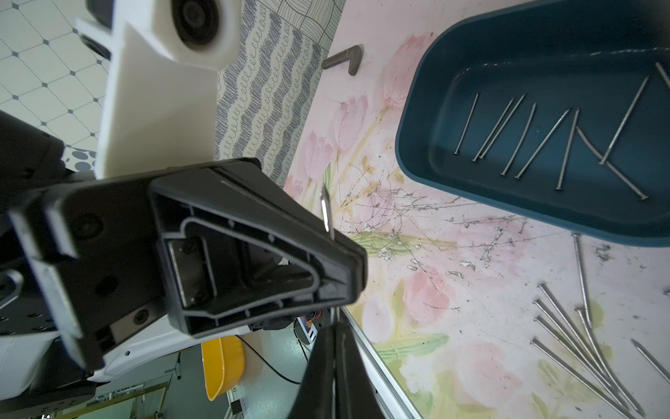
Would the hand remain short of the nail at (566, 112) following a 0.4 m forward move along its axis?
No

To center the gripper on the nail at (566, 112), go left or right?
right

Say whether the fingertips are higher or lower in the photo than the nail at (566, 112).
Lower

